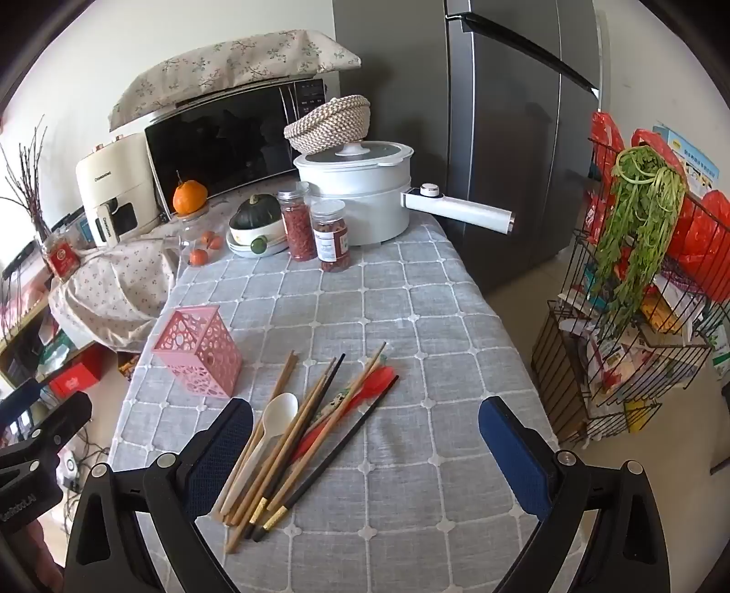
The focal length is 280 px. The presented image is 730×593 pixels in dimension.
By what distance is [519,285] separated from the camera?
89.5 cm

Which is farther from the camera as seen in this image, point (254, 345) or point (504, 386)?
point (254, 345)

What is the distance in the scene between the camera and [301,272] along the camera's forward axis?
502 mm

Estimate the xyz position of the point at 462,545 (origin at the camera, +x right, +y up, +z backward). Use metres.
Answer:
(0.086, -0.202, -0.183)

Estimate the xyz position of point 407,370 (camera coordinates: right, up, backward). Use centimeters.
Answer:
(4.9, -6.0, -33.9)

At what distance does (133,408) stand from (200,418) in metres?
0.14

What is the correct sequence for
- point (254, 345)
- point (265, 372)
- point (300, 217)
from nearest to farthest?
point (265, 372), point (254, 345), point (300, 217)

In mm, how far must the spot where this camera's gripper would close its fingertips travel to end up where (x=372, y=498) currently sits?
167

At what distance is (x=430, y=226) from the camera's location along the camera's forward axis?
58.3 cm

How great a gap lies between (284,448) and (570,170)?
1148mm

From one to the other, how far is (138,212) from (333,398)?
2.283ft

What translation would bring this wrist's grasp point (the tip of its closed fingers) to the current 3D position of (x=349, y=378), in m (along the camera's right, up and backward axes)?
(-0.022, -0.033, -0.208)

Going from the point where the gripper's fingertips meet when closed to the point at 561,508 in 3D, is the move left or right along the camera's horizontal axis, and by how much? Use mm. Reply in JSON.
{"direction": "right", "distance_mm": 46}

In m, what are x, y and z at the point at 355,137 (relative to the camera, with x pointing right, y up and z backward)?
(-0.021, 0.336, -0.434)

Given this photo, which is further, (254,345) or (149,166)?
(149,166)

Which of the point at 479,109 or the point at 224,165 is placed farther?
the point at 224,165

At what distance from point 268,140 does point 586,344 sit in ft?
2.67

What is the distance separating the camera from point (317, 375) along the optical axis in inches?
13.50

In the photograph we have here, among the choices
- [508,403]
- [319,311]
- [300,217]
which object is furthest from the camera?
[300,217]

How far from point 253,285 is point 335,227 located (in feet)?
0.60

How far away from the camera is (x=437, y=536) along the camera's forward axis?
19.3cm

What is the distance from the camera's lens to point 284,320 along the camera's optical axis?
1.363 ft

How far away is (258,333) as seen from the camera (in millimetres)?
400

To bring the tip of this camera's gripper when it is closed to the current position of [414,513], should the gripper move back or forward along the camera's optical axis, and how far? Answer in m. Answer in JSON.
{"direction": "forward", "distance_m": 0.084}

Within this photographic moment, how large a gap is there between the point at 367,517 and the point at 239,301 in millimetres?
390

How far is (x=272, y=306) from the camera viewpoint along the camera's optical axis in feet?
1.44

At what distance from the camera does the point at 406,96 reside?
531 mm
